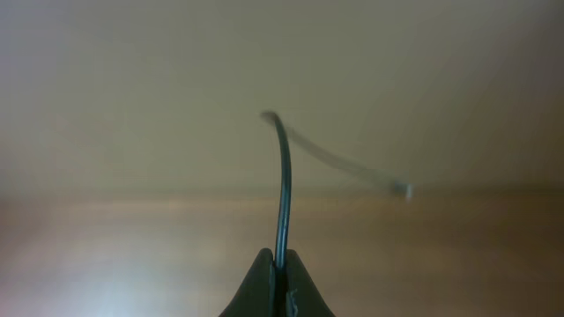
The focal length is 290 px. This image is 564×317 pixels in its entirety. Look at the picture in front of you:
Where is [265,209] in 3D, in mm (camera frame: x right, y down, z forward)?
(-33, 125, 696)

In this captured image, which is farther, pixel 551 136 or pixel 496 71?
pixel 551 136

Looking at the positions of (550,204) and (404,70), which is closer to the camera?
(404,70)

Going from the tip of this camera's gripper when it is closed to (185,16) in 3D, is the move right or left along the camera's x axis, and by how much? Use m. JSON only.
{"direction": "left", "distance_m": 0.150}

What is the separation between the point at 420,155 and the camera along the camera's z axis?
0.604 m

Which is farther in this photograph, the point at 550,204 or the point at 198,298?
the point at 550,204

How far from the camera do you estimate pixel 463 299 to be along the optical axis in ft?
1.626

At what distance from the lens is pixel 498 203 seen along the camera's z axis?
63.6 cm

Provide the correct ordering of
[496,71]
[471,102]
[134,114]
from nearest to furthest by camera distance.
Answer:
1. [496,71]
2. [471,102]
3. [134,114]

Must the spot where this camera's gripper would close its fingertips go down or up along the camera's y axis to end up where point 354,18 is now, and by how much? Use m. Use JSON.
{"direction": "up", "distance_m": 0.253}

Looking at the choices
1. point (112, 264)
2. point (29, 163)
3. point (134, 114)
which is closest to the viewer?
point (134, 114)

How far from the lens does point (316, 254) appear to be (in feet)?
1.936

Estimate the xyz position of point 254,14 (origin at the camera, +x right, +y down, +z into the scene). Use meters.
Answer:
(-0.039, -0.227, 0.449)

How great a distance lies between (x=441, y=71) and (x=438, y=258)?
35.4 centimetres

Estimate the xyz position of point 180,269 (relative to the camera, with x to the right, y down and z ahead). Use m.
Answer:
(-0.208, 0.236, 0.597)

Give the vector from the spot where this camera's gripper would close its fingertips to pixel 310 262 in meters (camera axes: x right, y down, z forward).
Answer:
(0.064, 0.179, 0.485)

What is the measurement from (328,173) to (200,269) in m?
0.344

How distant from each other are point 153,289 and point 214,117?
368 millimetres

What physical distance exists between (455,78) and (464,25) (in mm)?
88

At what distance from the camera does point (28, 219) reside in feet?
2.475

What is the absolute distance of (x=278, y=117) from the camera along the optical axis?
567mm

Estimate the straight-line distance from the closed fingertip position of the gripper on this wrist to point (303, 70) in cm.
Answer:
45.0

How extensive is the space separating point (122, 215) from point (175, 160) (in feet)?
0.753

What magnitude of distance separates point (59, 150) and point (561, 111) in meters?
1.040

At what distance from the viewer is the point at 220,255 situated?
61.2cm

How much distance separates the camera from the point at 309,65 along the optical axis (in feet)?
1.626

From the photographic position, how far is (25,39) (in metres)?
0.492
